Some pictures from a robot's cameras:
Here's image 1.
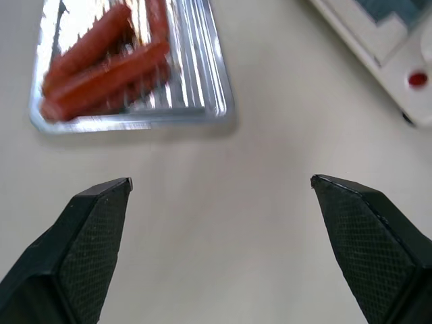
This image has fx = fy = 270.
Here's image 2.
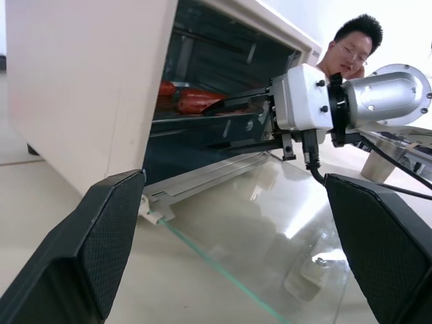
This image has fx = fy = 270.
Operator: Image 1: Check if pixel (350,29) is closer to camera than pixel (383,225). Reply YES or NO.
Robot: NO
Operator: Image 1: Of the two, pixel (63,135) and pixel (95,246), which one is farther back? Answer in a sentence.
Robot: Comparing pixel (63,135) with pixel (95,246), the object at greater depth is pixel (63,135).
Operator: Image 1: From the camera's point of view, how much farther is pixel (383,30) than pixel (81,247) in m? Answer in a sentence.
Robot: The depth of pixel (383,30) minus the depth of pixel (81,247) comes out to 0.142 m.
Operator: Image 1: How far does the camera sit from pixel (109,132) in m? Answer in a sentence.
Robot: From the look of it, pixel (109,132) is 0.181 m from the camera.
